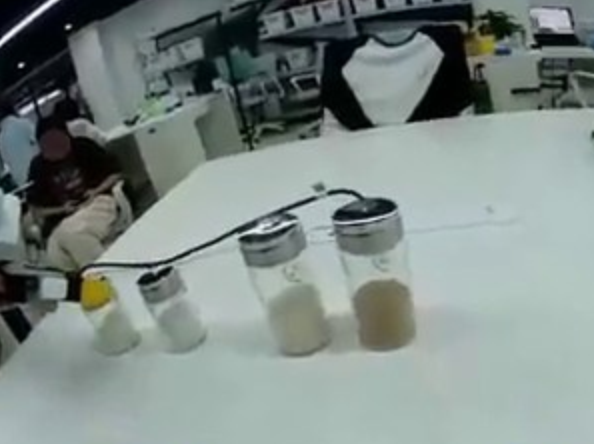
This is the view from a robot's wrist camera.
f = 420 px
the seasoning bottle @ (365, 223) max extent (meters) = 0.13
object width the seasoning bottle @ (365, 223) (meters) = 0.05
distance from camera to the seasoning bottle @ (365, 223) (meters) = 0.31
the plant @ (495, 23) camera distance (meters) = 2.56
